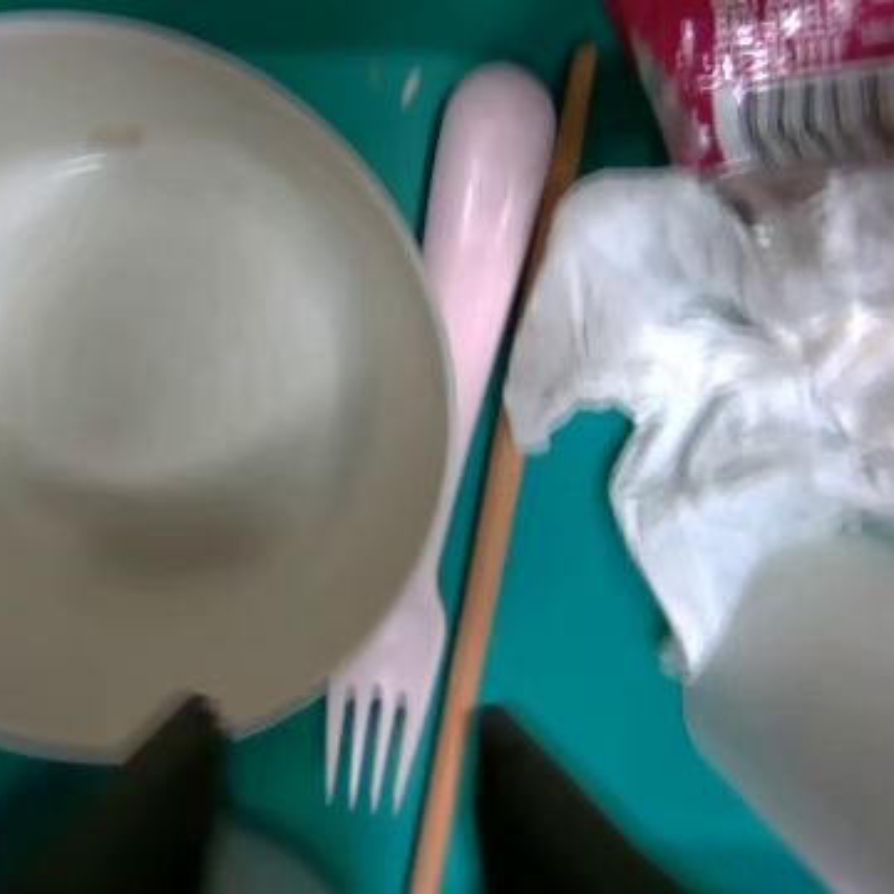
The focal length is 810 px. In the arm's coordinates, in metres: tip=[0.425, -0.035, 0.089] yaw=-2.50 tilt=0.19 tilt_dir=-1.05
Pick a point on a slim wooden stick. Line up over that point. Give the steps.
Slim wooden stick: pixel (502, 483)
Spot straight below the gripper: (335, 529)
Error right in the image ≈ 0.036 m
Error up in the image ≈ 0.005 m
Image right, in the arm's axes = (cos(yaw), sin(yaw)) = (cos(-2.50), sin(-2.50)) = (-0.801, -0.598)
Image up, in the arm's axes = (-sin(yaw), cos(yaw)) = (0.598, -0.801)
Move = error right · image right + error up · image up = 0.036 · (-0.801, -0.598) + 0.005 · (0.598, -0.801) = (-0.026, -0.026) m
Target = tip + move = (0.425, -0.035) + (-0.026, -0.026) = (0.399, -0.061) m
Distance to move = √((-0.026)² + (-0.026)²) = 0.037 m
Lined up before the move (within 0.02 m)? 0.037 ≥ 0.02, so no
